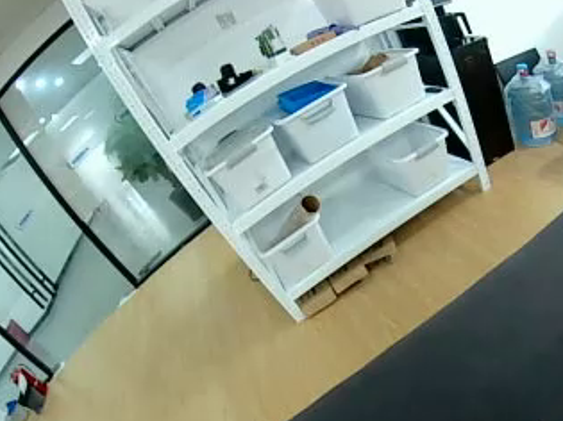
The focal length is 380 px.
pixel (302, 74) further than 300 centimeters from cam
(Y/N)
N.
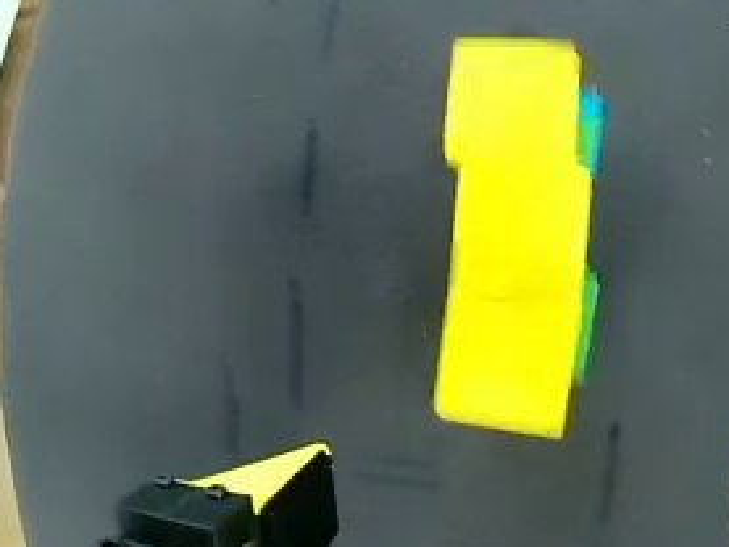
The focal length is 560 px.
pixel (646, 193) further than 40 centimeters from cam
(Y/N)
N.
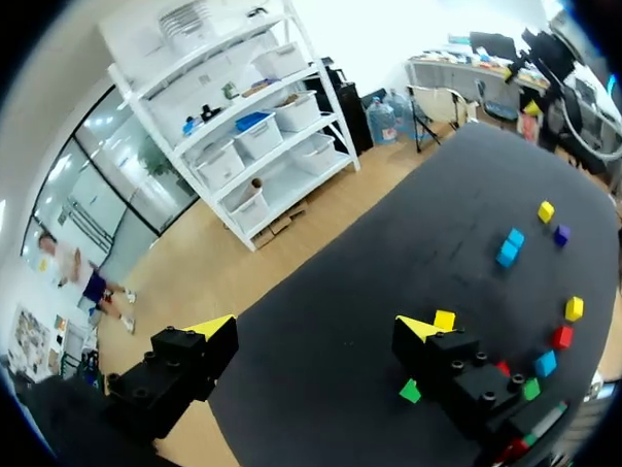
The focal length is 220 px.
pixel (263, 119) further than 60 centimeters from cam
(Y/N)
Y.
